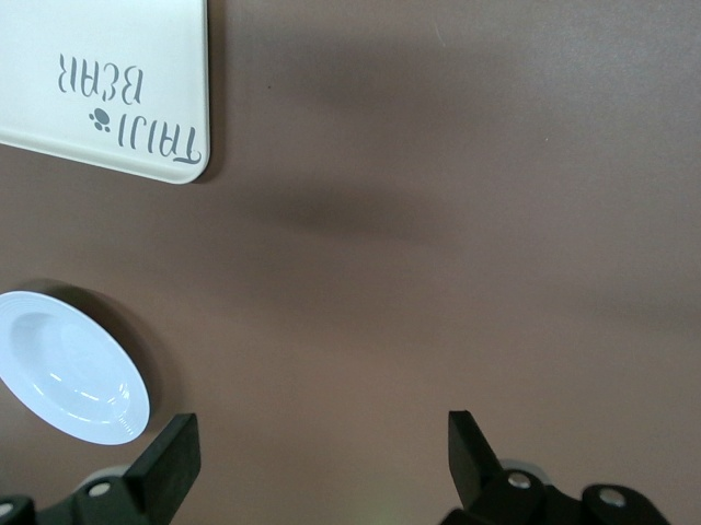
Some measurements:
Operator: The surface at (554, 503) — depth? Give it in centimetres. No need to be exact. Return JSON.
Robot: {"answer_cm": 10}
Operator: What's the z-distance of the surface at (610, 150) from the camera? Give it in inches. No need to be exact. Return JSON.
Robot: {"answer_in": 11}
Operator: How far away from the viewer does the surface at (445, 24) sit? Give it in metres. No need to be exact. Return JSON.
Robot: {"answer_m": 0.26}
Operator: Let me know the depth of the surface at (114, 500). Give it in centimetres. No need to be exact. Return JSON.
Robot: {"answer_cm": 10}
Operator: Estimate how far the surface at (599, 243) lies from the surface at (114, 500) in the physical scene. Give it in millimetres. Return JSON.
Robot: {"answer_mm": 313}
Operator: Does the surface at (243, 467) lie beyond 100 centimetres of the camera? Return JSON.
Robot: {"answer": false}
